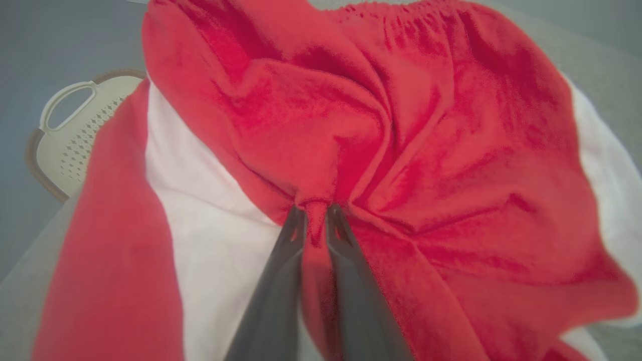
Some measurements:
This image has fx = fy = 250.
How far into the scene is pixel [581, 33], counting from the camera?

135 millimeters

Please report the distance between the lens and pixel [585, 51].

129 millimeters

